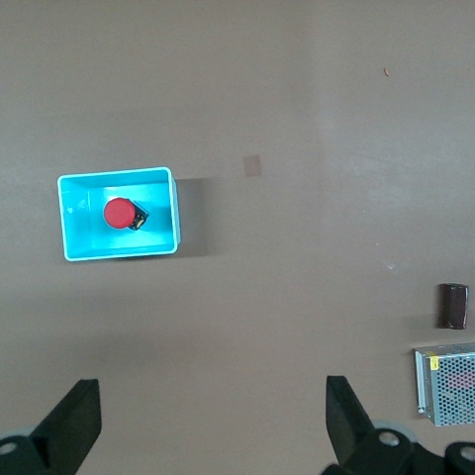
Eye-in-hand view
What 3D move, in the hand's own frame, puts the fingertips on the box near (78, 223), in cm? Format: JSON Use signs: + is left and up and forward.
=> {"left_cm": 20.7, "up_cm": 5.6, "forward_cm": 35.7}
